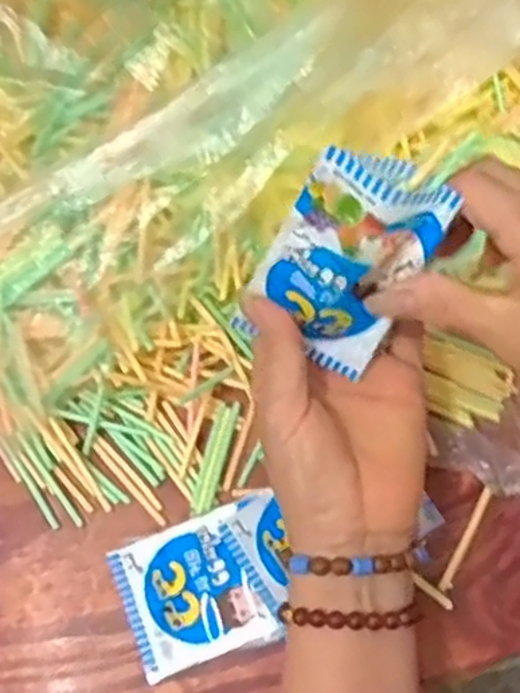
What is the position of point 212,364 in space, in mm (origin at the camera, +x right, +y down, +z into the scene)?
(-26, 11, 482)

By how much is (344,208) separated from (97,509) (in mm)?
234

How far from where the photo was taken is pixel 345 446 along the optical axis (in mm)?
372

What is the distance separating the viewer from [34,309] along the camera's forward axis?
18.94 inches

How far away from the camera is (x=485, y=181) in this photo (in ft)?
1.071

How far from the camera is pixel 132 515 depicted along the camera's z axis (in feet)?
1.528

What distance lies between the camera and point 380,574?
35.7 centimetres

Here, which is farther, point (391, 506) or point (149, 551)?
point (149, 551)

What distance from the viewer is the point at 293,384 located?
0.366m

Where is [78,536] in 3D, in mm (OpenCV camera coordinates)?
(-99, 104, 464)

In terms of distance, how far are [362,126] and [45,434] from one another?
0.818 ft

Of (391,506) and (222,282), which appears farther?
(222,282)

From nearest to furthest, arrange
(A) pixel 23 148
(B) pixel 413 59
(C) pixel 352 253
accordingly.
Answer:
(C) pixel 352 253
(B) pixel 413 59
(A) pixel 23 148

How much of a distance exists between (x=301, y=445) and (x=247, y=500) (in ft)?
0.342

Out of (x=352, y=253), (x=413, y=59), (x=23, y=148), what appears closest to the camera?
(x=352, y=253)

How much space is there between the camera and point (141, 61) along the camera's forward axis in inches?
17.94

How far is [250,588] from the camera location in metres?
0.434

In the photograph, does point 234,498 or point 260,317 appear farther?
point 234,498

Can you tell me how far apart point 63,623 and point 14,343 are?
155 millimetres

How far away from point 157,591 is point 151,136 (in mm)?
238

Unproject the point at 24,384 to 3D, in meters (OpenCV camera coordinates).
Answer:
(-0.130, 0.021, 0.474)

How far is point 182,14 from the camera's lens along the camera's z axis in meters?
0.468

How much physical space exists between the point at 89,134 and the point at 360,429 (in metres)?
0.228
